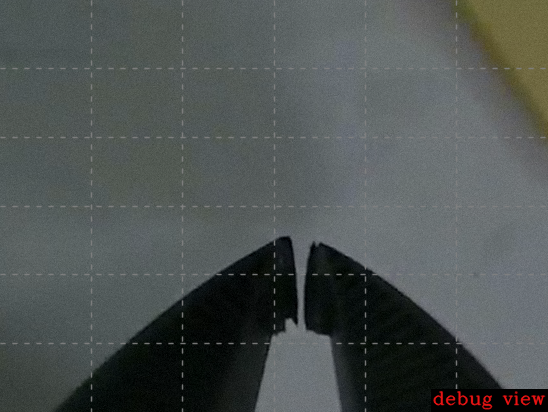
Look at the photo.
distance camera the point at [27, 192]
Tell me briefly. The point at [27, 192] sits 13.8 centimetres from the camera.
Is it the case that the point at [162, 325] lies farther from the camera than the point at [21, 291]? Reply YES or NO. NO
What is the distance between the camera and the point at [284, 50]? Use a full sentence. Along the camera's viewing axis, the point at [284, 50] is 12.6 centimetres out.
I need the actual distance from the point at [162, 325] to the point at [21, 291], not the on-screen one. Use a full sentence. The estimated distance from the point at [21, 291] to the point at [162, 325] is 5.7 centimetres.
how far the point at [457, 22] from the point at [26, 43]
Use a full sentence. In the real scene, the point at [457, 22] and the point at [26, 43] are separated by 9.2 centimetres, point to point.
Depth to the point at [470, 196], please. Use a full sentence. In this image, the depth of the point at [470, 196] is roughly 13.5 centimetres.
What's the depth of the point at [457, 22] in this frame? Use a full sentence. The point at [457, 22] has a depth from the camera of 12.3 centimetres.
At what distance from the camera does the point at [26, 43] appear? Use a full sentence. The distance from the camera to the point at [26, 43] is 12.7 centimetres.
